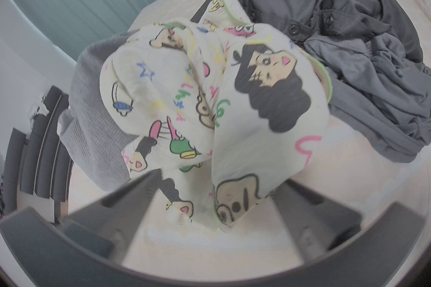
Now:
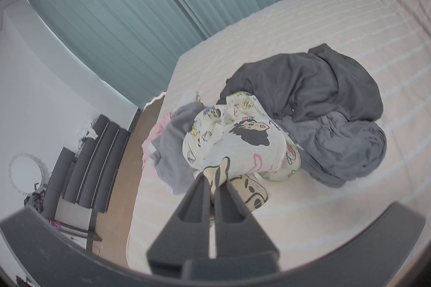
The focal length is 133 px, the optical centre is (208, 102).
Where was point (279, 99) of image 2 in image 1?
[301, 3]
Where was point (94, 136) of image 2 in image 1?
[45, 112]
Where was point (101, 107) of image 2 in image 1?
[52, 77]
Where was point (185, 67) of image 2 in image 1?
[146, 15]
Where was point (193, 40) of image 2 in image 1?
out of view
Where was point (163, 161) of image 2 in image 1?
[74, 126]
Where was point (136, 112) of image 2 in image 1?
hidden
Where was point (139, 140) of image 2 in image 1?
hidden
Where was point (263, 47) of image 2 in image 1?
out of view
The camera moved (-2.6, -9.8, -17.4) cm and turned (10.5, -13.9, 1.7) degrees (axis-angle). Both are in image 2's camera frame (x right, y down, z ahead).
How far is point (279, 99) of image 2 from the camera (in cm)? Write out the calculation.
Same point in image 1: (301, 3)
Lens distortion: too large to triangulate
Depth by eye ~ 28.2 cm
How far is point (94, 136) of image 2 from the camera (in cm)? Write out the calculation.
Same point in image 1: (45, 112)
Lens distortion: too large to triangulate
Depth by eye ~ 133.6 cm
